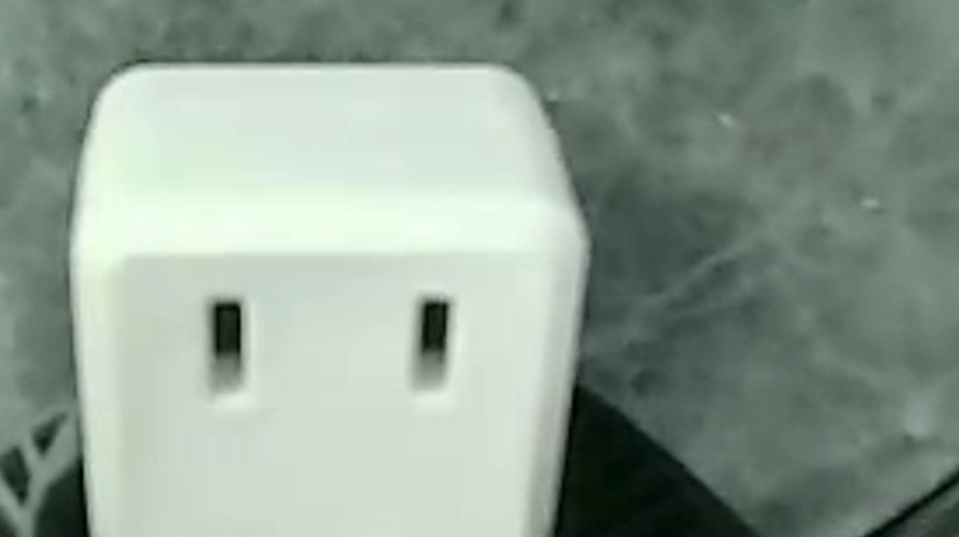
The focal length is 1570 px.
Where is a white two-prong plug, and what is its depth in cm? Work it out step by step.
Position in the image: (329, 263)
Opposite edges: (85, 428), (563, 428)
Apparent size = 563 - 85 = 478 px
Actual size ≈ 2.9 cm
Distance from the camera = focal length × actual size / apparent size = 1570 × 2.9 / 478 = 9.5 cm
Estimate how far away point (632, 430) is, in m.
0.113
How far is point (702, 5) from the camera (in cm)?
11.1
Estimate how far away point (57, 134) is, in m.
0.110
